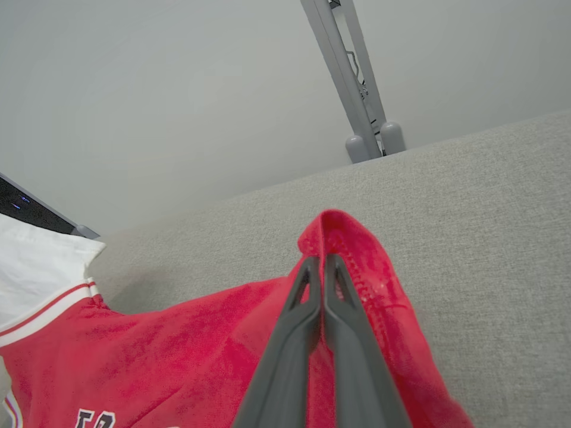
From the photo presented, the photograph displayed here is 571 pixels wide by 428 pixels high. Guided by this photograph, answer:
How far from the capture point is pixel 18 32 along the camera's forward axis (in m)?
0.601

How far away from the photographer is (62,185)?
3.036 ft

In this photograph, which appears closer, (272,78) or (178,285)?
(178,285)

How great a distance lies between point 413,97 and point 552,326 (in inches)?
19.02

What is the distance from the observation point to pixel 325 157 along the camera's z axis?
2.148 feet

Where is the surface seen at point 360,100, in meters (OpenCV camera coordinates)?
(0.140, -0.214, 0.552)

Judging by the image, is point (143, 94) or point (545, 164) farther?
point (143, 94)

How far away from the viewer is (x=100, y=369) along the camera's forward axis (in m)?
0.217

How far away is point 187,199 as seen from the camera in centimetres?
85.4

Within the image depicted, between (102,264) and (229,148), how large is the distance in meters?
0.358

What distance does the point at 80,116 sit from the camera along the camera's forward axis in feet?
2.369

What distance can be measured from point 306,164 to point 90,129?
0.513 metres

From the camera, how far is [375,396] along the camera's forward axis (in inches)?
2.04

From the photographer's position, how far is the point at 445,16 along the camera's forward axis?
426mm

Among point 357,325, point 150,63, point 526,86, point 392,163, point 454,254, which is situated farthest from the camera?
point 150,63

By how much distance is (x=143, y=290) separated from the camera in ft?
1.116

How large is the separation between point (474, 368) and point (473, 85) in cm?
50.9

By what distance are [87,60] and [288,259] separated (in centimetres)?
62.2

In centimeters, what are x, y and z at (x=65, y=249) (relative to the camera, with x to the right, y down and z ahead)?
(-19.0, 3.2, 26.9)

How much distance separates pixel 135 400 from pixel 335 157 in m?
0.560

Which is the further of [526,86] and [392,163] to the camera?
[526,86]

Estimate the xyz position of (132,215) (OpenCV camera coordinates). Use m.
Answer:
(-0.475, 0.006, 0.969)

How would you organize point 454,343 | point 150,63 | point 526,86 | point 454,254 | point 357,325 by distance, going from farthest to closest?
point 150,63
point 526,86
point 454,254
point 454,343
point 357,325
